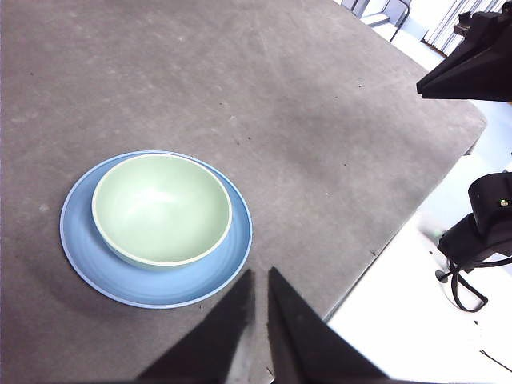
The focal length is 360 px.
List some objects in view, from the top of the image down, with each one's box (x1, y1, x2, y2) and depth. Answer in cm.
1. blue plate: [60, 150, 252, 309]; 36.8 cm
2. light green bowl: [92, 154, 232, 270]; 42.7 cm

